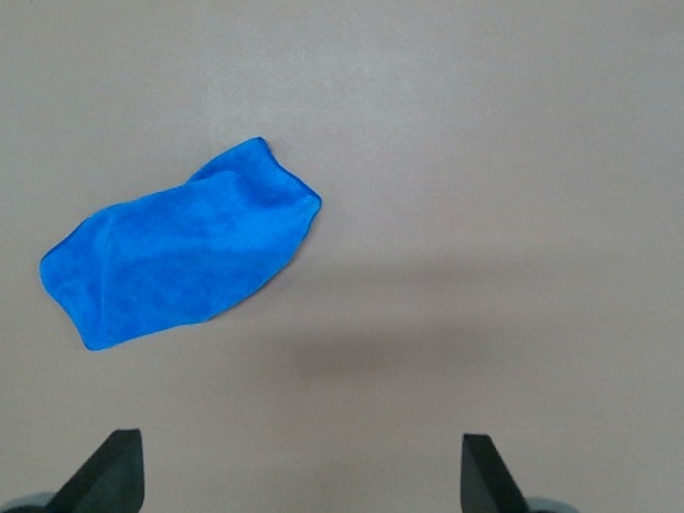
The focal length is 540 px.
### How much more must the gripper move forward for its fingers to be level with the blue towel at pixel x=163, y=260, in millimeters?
roughly 391 millimeters

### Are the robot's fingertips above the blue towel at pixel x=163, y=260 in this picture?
no

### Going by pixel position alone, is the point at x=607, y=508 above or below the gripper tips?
below

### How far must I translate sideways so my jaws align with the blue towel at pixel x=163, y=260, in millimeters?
168 millimeters to the left

